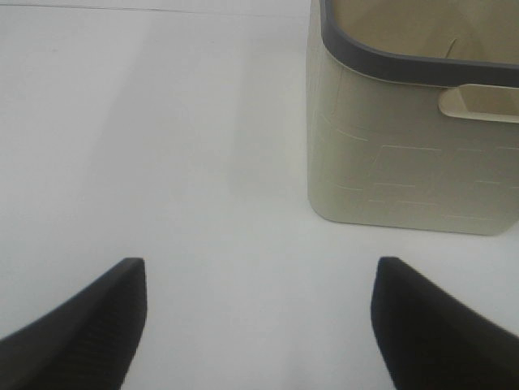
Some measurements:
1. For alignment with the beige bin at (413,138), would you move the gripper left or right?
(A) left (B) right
B
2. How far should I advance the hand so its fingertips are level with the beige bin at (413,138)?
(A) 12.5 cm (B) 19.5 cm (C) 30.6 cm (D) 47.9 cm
B
